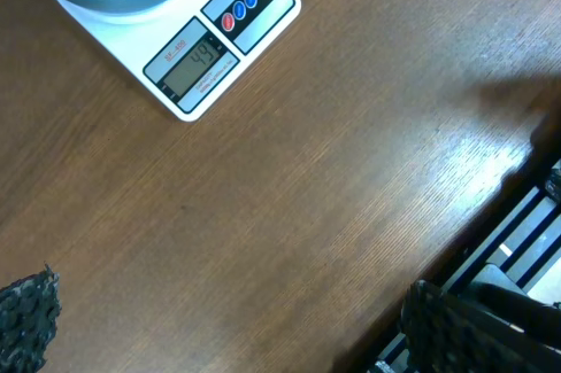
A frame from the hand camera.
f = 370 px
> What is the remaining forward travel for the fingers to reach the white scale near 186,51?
approximately 26.6 centimeters
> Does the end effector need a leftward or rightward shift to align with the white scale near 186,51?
left
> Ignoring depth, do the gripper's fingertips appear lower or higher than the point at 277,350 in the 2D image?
higher
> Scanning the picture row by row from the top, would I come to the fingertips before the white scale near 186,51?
no
